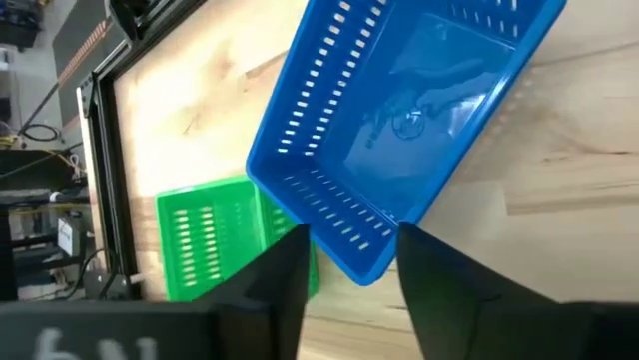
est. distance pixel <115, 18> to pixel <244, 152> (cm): 29.2
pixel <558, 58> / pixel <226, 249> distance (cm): 32.2
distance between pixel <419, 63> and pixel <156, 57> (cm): 38.5
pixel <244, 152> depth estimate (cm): 33.2
